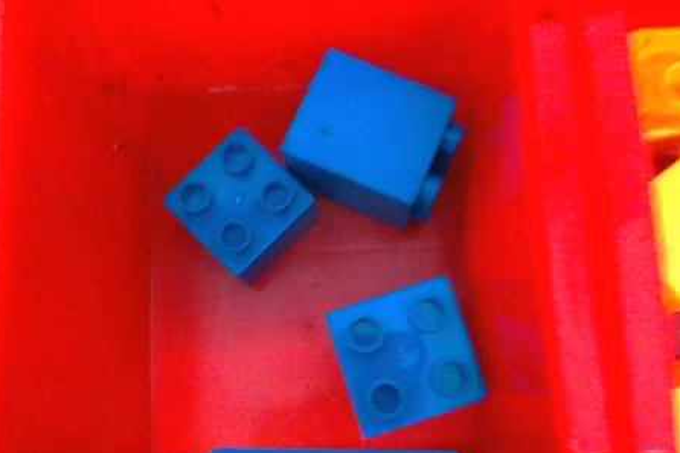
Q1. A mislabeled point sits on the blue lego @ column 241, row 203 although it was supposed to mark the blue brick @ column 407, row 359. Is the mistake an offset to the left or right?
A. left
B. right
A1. A

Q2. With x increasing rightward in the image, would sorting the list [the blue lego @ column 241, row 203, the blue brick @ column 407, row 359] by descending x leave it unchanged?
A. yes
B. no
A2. B

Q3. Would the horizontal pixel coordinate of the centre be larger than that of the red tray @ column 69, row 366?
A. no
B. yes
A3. B

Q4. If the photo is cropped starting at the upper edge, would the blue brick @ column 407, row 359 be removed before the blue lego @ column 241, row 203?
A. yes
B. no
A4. B

